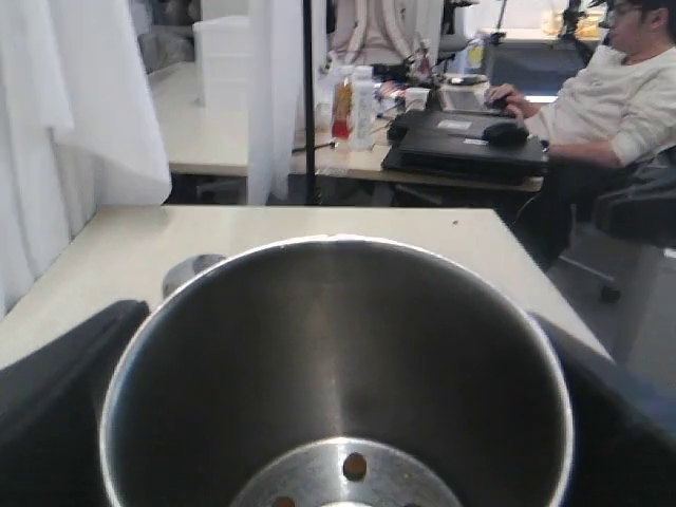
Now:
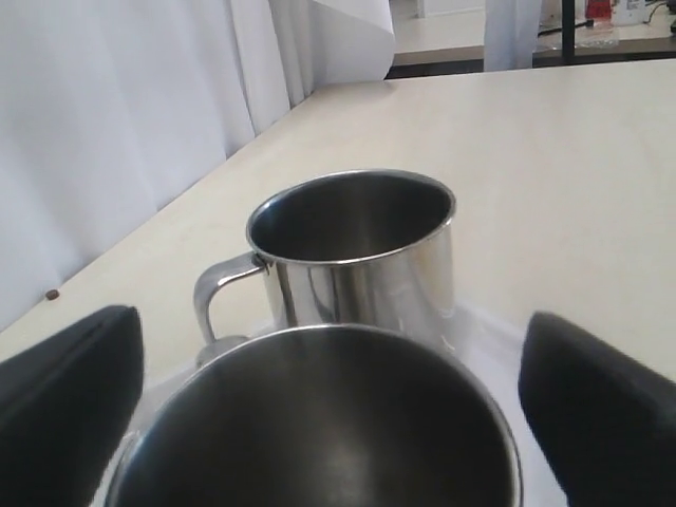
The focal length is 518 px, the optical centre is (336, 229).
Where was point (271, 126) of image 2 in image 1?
[53, 264]
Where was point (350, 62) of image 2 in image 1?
[130, 191]
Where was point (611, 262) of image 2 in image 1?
hidden
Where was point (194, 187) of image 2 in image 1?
out of view
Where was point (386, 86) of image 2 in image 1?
[163, 214]
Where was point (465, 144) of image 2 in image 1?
hidden
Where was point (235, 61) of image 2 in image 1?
[17, 220]
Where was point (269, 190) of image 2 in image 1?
hidden
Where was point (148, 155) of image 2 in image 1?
out of view
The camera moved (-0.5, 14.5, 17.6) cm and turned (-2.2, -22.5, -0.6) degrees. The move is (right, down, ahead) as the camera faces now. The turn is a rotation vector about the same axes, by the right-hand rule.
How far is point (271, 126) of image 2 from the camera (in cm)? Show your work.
In image 1: (53, 264)
Lens distortion: small
With the camera's turn undone = (53, 264) rotated by (2.2, 22.5, 0.6) degrees = (280, 239)
Parallax in y = 239 - 126 = 113 px
Pixels from centre = 239 - 229 = 10 px
Depth = (focal length * move down - pixels from centre * move ahead) / parallax = (518 * 14.5 - 10 * 17.6) / 113 = (7511 - 176) / 113 = 7335 / 113 = 64.9 cm
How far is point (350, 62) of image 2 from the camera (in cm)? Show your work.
In image 1: (130, 191)
Lens distortion: small
With the camera's turn undone = (130, 191) rotated by (2.2, 22.5, 0.6) degrees = (344, 173)
Parallax in y = 173 - 62 = 111 px
Pixels from centre = 173 - 229 = -56 px
Depth = (focal length * move down - pixels from centre * move ahead) / parallax = (518 * 14.5 - (-56) * 17.6) / 111 = (7511 - (-985.6)) / 111 = 8496.6 / 111 = 76.5 cm
